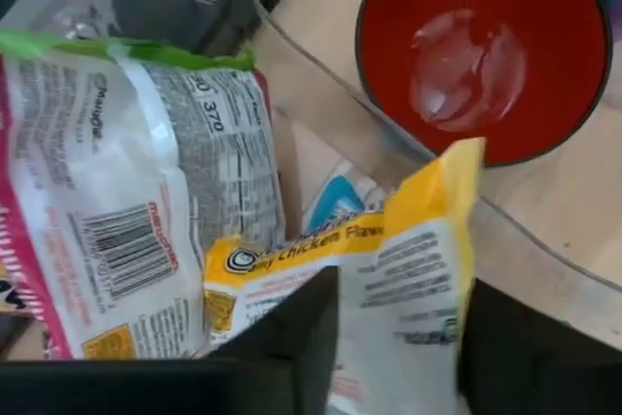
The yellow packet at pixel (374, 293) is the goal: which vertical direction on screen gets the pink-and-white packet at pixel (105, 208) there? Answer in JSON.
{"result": "down"}
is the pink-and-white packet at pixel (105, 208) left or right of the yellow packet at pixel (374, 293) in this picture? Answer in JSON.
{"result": "left"}
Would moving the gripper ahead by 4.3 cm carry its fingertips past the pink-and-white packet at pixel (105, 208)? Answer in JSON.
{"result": true}
